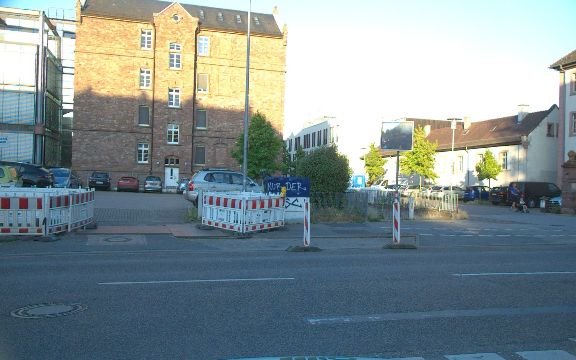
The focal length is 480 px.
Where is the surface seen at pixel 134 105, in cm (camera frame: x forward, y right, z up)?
(5145, -1679, 729)

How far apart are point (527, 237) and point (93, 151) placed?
45171 millimetres

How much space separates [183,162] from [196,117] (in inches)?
196

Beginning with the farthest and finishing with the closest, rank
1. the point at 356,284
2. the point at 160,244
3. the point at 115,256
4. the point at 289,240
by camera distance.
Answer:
the point at 289,240
the point at 160,244
the point at 115,256
the point at 356,284

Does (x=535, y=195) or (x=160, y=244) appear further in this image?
(x=535, y=195)

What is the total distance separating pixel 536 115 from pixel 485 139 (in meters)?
5.50

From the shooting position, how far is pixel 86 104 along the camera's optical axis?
50206mm

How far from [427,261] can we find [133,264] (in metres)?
5.68

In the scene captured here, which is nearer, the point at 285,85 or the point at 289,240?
the point at 289,240

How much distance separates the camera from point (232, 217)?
1428 centimetres

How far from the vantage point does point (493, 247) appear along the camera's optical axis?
1274cm

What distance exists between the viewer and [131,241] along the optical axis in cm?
1160

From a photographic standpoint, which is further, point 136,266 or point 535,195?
point 535,195

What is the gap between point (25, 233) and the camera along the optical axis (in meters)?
12.2

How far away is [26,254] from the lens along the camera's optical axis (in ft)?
32.6

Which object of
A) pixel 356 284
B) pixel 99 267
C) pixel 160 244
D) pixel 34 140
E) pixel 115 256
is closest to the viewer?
pixel 356 284

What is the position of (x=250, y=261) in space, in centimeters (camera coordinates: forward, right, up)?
(939, -82, -156)

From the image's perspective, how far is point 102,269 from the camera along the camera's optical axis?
26.8 feet

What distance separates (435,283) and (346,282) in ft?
4.53

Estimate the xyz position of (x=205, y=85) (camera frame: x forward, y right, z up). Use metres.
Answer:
(53.67, -9.66, 9.69)

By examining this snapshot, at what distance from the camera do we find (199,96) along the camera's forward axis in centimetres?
5331

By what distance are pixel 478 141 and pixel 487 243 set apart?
138 ft

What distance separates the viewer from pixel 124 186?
42.9 metres
